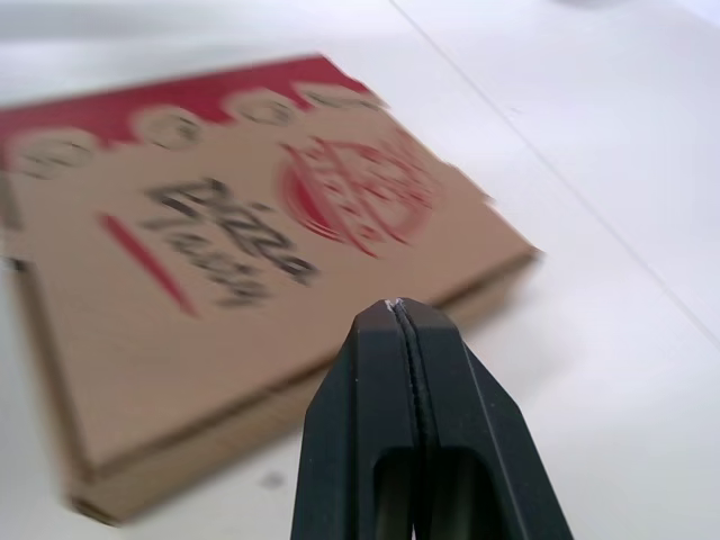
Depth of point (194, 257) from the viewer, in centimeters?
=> Around 15.3 cm.
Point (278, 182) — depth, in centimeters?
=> Roughly 18.4 cm from the viewpoint.
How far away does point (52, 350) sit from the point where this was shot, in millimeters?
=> About 127 mm from the camera.
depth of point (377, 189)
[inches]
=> The depth is 7.6 in.
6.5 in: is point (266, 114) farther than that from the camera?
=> Yep
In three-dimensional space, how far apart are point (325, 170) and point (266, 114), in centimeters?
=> It's about 4.7 cm.
